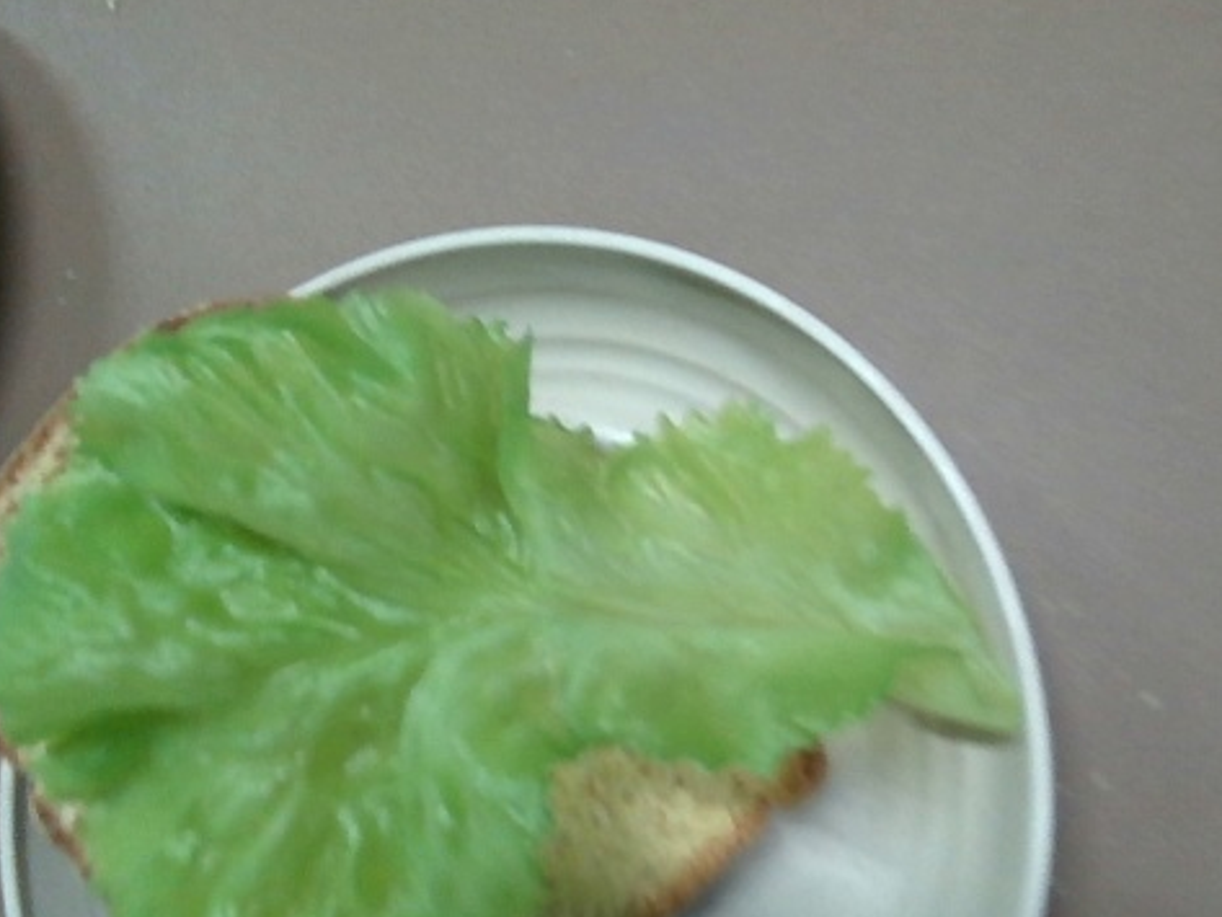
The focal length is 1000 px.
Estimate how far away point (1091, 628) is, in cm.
18.1
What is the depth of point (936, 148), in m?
0.197
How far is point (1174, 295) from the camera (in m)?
0.184
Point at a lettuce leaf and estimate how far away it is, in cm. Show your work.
Position in the image: (311, 618)
Edge pixels: (43, 789), (779, 437)
Apparent span = sqrt((779 - 43)^2 + (789 - 437)^2) = 816 px
Real span: about 12.2 cm
Depth = focal length * real span / apparent span = 1000 * 12.2 / 816 = 15.0 cm
